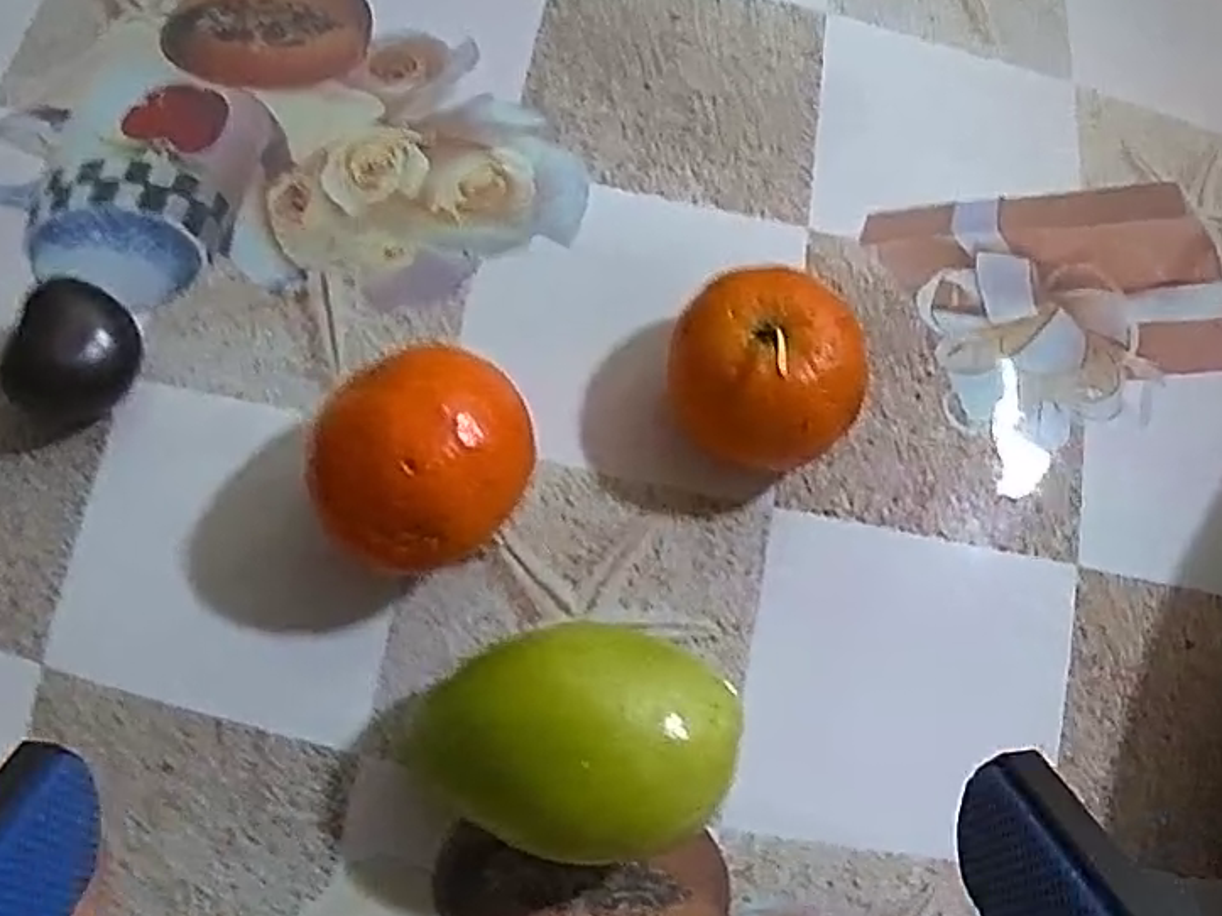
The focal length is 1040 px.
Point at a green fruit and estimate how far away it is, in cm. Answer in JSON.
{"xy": [582, 739], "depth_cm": 15.0}
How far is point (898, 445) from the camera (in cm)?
19.8
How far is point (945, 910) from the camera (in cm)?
17.1
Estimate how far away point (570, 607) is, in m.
0.191
